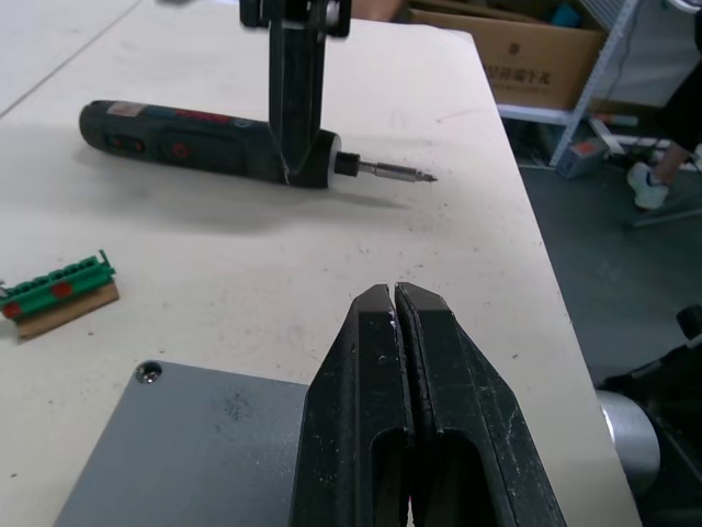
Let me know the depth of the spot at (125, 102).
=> The camera is 10.7 inches from the spot at (125, 102).
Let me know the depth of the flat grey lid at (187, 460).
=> The camera is 4.6 inches from the flat grey lid at (187, 460).
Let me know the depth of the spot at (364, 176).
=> The camera is 11.9 inches from the spot at (364, 176).
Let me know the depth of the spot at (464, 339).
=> The camera is 2.9 inches from the spot at (464, 339).
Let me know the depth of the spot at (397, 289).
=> The camera is 3.5 inches from the spot at (397, 289).
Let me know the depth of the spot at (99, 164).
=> The camera is 11.2 inches from the spot at (99, 164).
